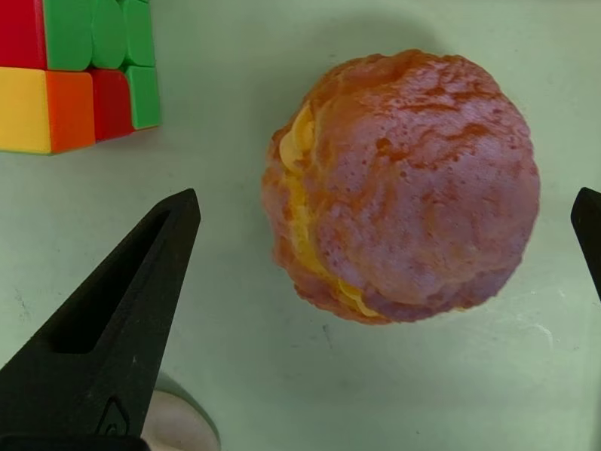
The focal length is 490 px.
[request] Between pixel (25, 332) and pixel (384, 105), which is further from where the shot was taken?
1. pixel (25, 332)
2. pixel (384, 105)
[reply] 1. pixel (25, 332)
[request] Checking: how far is pixel (8, 308) from my camera right now?
1. 18.9 cm
2. 9.5 cm
[reply] 1. 18.9 cm
[request] What's farther from the viewpoint: pixel (236, 178) or pixel (492, 276)?
1. pixel (236, 178)
2. pixel (492, 276)
[reply] 1. pixel (236, 178)
[request] What is the true 3D distance from pixel (492, 276) to pixel (236, 178)?
1. 5.4 cm
2. 8.9 cm
3. 3.3 cm
[reply] 2. 8.9 cm
[request] Camera-to-pixel (525, 168) range?
1. 4.9 cm
2. 7.2 cm
3. 10.5 cm
[reply] 3. 10.5 cm
